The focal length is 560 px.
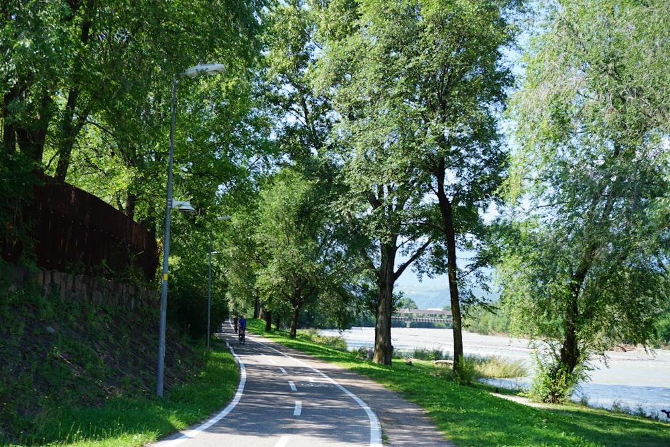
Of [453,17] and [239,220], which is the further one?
[239,220]

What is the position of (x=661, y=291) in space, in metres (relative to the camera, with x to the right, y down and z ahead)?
(10.83, 2.27, 18.58)

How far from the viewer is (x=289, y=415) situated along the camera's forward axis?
40.2 feet

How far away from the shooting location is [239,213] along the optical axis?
97.5 feet

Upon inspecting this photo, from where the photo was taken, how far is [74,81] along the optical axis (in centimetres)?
1323

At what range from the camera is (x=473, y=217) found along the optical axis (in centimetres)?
2411

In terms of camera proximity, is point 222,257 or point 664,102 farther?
point 222,257

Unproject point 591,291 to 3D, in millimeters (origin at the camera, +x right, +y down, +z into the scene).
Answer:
(7684, 2049, 16797)

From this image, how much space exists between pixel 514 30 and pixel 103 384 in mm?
17893

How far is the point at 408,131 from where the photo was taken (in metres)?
20.5

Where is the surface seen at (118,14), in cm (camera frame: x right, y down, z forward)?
(-537, -519, 1391)

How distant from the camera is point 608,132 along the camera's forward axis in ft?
46.0

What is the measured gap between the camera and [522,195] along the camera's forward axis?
16.6 m

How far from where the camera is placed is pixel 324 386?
18.1m

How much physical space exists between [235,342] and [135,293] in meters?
23.0

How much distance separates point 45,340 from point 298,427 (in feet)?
18.5

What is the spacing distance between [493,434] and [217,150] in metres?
16.9

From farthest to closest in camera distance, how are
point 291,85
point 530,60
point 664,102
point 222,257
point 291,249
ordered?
point 222,257 → point 291,249 → point 291,85 → point 530,60 → point 664,102

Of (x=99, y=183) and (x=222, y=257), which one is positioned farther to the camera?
(x=222, y=257)

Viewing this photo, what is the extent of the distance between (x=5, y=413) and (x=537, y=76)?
1456 cm

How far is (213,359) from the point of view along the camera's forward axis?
2394cm

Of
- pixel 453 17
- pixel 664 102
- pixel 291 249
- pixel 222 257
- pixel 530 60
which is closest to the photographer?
pixel 664 102

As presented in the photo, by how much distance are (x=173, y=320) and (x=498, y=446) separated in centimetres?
2493
